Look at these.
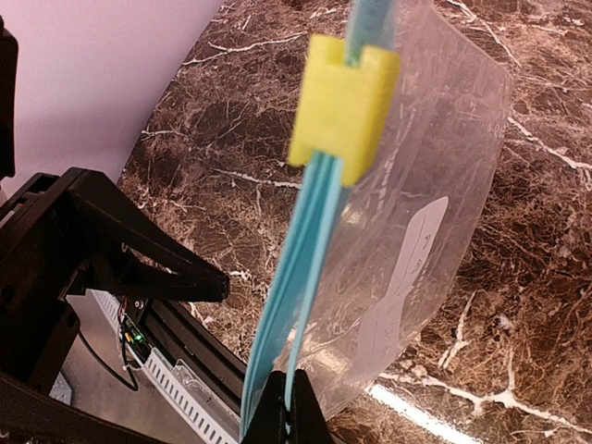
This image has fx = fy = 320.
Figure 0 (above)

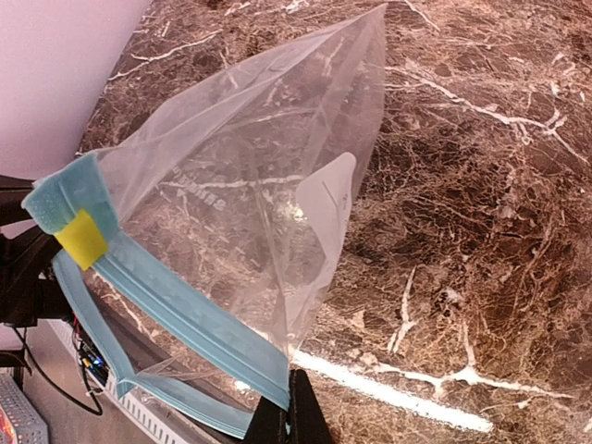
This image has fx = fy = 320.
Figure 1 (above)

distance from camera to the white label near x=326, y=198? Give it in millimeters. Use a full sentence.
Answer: The white label near x=326, y=198 appears at a camera distance of 274 mm.
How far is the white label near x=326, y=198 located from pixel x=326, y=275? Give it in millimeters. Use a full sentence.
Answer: Measured in 3D, the distance from the white label near x=326, y=198 to pixel x=326, y=275 is 66 mm.
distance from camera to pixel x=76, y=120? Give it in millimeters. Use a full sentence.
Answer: In this image, the depth of pixel x=76, y=120 is roughly 515 mm.
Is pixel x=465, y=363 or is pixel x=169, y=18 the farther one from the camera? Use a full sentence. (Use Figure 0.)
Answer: Between pixel x=465, y=363 and pixel x=169, y=18, the greater distance from the camera belongs to pixel x=169, y=18.
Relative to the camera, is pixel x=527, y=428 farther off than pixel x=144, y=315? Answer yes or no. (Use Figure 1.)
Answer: No.
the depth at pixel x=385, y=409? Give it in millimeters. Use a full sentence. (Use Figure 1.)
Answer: Pixel x=385, y=409 lies at roughly 221 mm from the camera.
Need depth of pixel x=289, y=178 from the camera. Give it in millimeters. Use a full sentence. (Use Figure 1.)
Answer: The depth of pixel x=289, y=178 is 286 mm.
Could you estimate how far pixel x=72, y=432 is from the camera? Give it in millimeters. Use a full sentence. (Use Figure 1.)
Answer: The estimated depth of pixel x=72, y=432 from the camera is 384 mm.
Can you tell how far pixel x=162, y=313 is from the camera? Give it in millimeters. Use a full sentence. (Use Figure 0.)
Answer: The distance from the camera to pixel x=162, y=313 is 404 mm.
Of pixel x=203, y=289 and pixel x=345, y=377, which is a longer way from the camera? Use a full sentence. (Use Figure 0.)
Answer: Of pixel x=203, y=289 and pixel x=345, y=377, the camera is farther from pixel x=345, y=377.
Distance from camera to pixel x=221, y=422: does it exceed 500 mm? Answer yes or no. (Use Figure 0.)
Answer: No.
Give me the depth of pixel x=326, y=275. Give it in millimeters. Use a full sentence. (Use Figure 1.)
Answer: The range from the camera to pixel x=326, y=275 is 267 mm.
